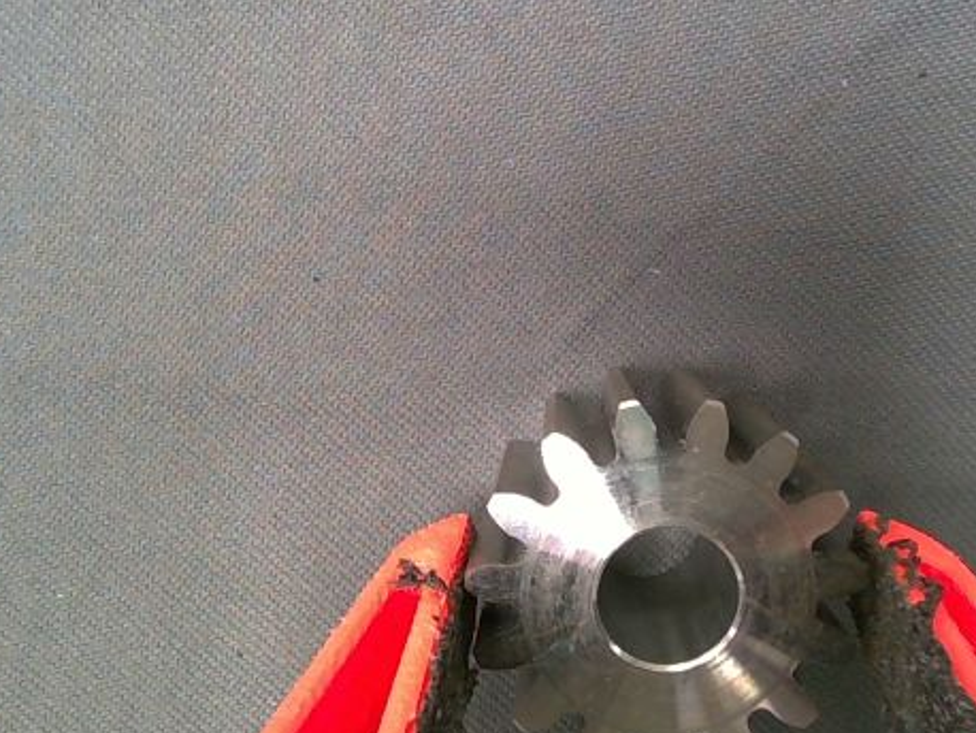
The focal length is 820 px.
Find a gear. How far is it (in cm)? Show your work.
Pixel: (648, 593)
Edges: (478, 528), (820, 625)
Size in pixels = √((820 − 478)² + (625 − 528)²) = 355 px
Real size ≈ 3.8 cm
Distance = focal length × real size / size in pixels = 820 × 3.8 / 355 = 8.8 cm
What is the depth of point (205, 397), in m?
0.104
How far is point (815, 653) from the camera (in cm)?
8.4
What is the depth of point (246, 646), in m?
0.108
